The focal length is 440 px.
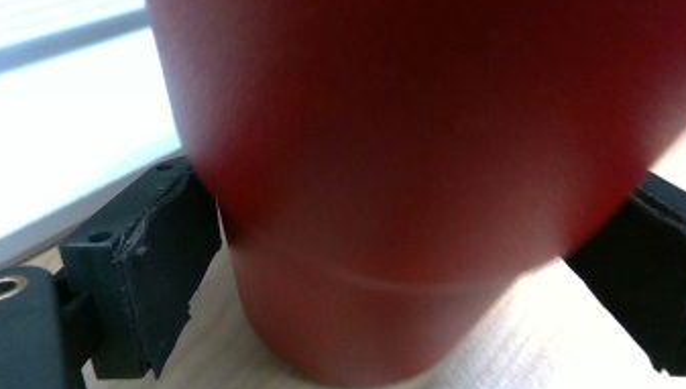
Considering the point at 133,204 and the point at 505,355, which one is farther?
the point at 505,355

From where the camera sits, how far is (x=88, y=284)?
0.222 feet

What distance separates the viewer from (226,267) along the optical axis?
0.456ft

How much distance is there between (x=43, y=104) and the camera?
157 mm

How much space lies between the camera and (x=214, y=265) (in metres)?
0.139

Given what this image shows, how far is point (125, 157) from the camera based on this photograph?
14.5cm

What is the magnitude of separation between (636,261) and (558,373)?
0.224 ft

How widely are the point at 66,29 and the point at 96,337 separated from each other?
0.164 metres

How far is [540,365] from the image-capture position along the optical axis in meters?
0.129

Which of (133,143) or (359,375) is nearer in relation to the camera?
(359,375)

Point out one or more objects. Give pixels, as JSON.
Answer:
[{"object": "cup", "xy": [438, 117]}]

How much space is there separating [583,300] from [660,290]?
3.21 inches

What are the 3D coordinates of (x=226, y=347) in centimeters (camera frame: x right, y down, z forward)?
(-3.2, 4.2, 12.4)

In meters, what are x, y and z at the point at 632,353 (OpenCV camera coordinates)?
(0.091, 0.050, 0.135)

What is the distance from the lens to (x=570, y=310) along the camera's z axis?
5.60 inches

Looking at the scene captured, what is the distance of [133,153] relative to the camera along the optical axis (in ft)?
0.482

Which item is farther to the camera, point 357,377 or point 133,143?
point 133,143

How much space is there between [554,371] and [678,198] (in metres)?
0.076
